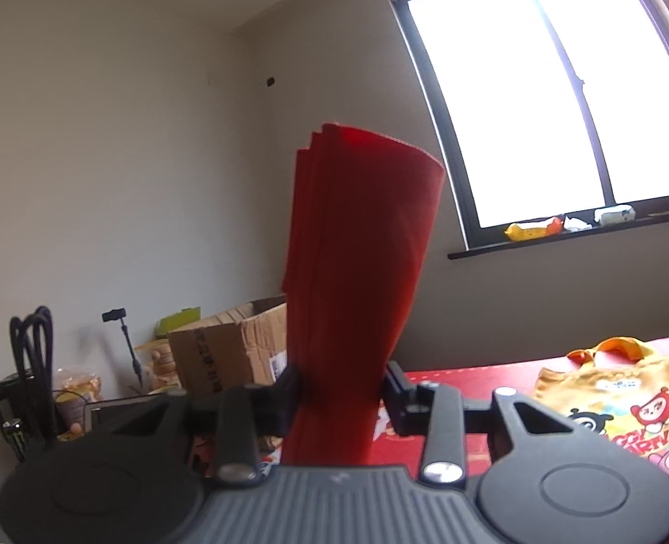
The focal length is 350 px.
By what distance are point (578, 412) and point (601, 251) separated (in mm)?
1076

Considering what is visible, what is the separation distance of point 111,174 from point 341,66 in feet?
4.126

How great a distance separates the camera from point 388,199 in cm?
9.5

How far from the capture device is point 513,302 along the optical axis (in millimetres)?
1333

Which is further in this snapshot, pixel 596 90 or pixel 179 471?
pixel 596 90

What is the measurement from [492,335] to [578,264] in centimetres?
49.2

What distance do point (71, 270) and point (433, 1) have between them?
2038 millimetres

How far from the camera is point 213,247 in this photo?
53.72 inches

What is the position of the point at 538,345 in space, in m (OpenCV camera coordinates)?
(0.875, 0.305, 1.293)

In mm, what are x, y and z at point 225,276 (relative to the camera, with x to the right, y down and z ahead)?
(-450, 18, 1394)

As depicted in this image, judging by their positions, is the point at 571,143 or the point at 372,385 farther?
the point at 571,143

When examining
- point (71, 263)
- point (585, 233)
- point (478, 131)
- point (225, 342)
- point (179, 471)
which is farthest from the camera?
point (478, 131)

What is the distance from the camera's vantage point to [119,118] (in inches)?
41.15

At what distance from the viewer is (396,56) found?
149.1cm

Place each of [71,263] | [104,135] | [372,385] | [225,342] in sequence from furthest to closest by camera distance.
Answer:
[104,135] > [71,263] > [225,342] > [372,385]

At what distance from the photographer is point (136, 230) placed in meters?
1.067

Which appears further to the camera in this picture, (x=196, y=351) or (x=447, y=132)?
(x=447, y=132)

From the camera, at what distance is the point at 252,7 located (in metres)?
1.598

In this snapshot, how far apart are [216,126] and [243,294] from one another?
810 millimetres

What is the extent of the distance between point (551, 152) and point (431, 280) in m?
0.823

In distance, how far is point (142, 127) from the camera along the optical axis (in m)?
1.138

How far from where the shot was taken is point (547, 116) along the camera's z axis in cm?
126.3

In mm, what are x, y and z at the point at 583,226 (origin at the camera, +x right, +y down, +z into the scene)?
(1023, -202, 1168)
